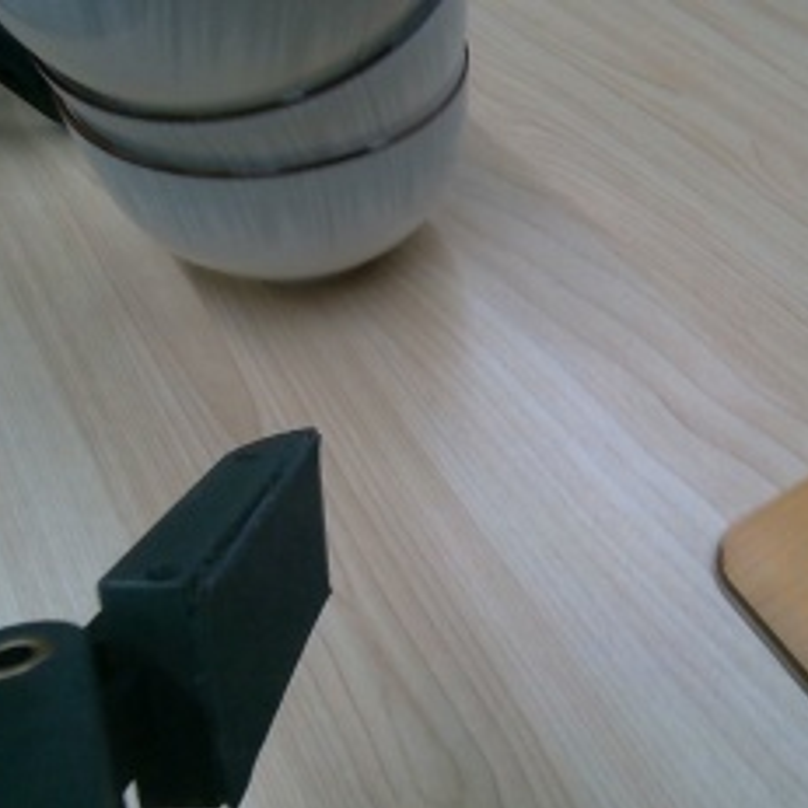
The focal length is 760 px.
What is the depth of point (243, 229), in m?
0.196
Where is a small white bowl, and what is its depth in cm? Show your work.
Pixel: (278, 225)
Endpoints: (119, 205), (449, 170)
Apparent size = sqrt((449 - 119)^2 + (205 - 170)^2) = 332 px
True size: about 9.0 cm
Depth = focal length * true size / apparent size = 760 * 9.0 / 332 = 20.6 cm
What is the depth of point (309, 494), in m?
0.092
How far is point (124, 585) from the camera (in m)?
0.065
